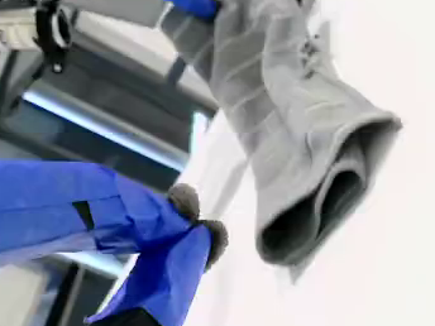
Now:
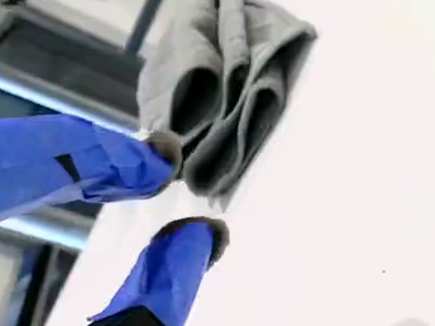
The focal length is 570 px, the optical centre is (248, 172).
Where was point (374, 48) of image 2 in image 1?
out of view
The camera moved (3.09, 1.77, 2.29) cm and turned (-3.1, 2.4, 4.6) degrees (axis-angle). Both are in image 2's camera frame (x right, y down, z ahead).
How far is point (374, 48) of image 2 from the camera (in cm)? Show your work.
Match in image 1: out of view, so can't triangulate
Estimated depth: about 22.2 cm
